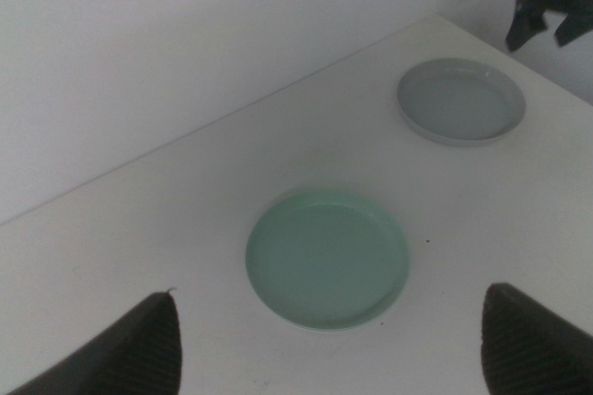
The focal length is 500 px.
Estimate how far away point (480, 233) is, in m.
0.60
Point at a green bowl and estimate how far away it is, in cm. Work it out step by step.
Pixel: (327, 256)
Endpoints: (246, 260), (407, 260)
Size in pixels = 407 − 246 = 161 px
Real size ≈ 18.8 cm
Distance = focal length × real size / size in pixels = 500 × 18.8 / 161 = 58.4 cm
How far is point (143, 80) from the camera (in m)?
0.62
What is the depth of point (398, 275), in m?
0.57
